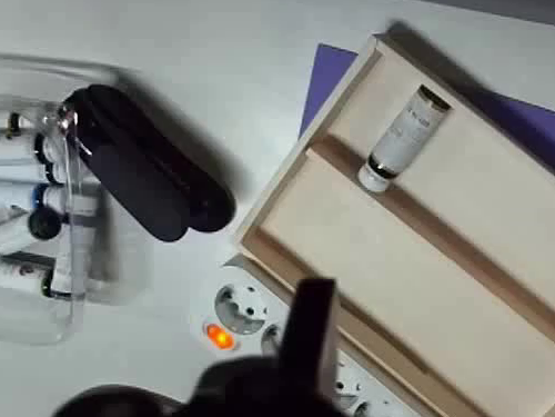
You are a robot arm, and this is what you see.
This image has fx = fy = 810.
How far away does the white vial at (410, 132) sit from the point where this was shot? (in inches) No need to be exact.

about 20 inches

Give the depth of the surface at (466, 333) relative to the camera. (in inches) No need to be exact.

about 22 inches

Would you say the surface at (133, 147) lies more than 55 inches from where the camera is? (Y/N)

N

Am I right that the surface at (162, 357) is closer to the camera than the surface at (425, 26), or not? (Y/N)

N

